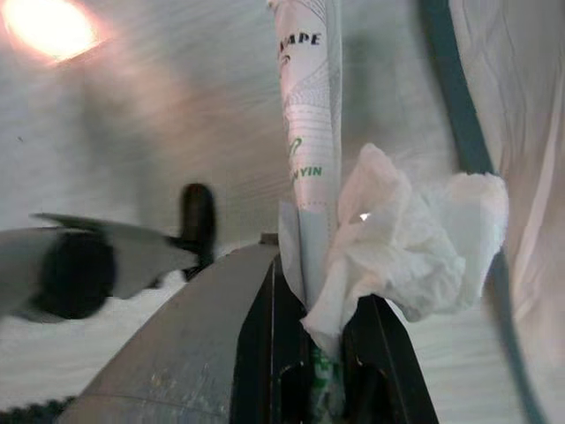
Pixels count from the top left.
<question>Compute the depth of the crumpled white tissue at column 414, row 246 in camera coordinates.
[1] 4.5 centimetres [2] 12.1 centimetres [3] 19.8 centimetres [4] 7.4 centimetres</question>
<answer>4</answer>
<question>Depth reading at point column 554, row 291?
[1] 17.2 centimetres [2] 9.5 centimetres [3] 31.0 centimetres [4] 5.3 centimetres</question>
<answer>3</answer>
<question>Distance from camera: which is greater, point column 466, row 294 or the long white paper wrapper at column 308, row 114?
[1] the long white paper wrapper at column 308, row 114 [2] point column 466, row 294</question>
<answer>1</answer>
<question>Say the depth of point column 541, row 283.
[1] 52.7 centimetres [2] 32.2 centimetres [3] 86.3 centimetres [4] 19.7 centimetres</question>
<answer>2</answer>
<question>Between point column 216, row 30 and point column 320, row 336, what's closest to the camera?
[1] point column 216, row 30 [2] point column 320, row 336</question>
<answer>2</answer>
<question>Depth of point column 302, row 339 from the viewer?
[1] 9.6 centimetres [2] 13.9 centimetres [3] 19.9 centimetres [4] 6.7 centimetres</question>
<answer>4</answer>
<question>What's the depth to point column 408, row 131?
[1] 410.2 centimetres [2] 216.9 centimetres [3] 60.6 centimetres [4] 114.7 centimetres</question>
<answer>3</answer>
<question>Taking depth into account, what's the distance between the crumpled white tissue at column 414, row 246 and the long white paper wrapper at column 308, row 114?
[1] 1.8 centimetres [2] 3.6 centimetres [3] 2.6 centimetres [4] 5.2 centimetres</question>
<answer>4</answer>
